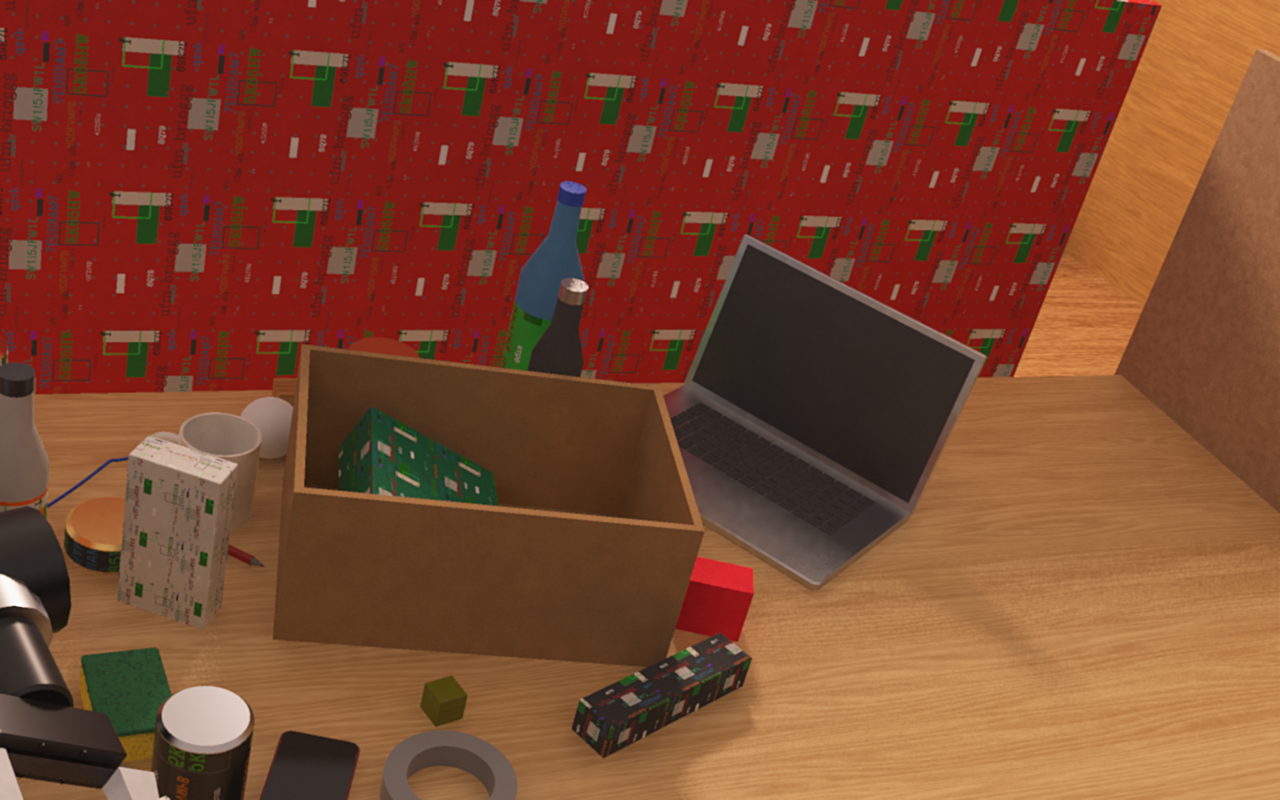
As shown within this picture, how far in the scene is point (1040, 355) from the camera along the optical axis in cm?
434.9

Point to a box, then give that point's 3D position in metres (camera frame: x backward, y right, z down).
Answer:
(176, 531), at (-1.430, -0.416, 0.118)

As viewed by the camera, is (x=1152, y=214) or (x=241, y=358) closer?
(x=241, y=358)

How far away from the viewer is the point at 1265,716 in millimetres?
1743

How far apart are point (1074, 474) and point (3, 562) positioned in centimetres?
140.1

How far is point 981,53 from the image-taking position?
2.273 m

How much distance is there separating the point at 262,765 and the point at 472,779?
7.09 inches

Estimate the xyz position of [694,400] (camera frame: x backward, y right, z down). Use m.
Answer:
(-2.030, 0.070, 0.001)

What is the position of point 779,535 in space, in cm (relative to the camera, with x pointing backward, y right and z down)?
(-180.9, 15.9, 15.4)

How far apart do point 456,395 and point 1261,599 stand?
102.6 cm

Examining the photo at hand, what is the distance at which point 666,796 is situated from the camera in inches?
56.23

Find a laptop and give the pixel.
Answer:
(813,415)

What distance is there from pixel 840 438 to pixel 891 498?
97 millimetres

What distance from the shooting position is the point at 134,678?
1.353 meters

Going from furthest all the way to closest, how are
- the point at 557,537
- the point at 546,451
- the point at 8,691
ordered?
the point at 546,451
the point at 557,537
the point at 8,691

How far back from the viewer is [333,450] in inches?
66.28

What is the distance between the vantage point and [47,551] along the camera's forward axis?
4.000 ft

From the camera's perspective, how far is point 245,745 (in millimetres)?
1230

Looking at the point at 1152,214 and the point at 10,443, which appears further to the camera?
the point at 1152,214
